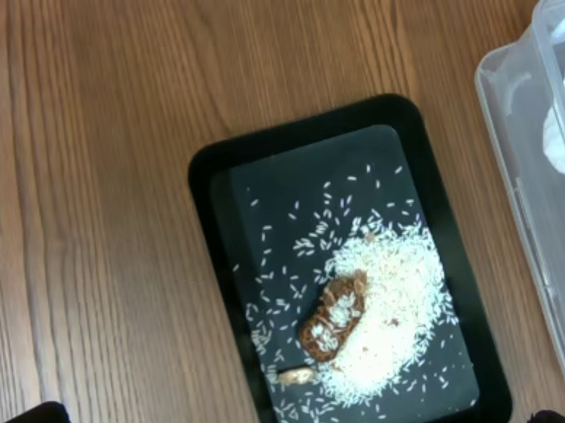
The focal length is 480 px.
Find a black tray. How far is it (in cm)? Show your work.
Position in the image: (226, 176)
Opposite edges: (232, 328), (466, 257)
Apparent span = sqrt((466 - 232)**2 + (328 - 257)**2) = 245 px
Actual span ~ 19.9 cm
Depth = focal length * actual span / apparent span = 480 * 19.9 / 245 = 39.0 cm
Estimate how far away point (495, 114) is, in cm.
40.1
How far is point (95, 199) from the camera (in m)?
0.395
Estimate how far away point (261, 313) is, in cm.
39.0
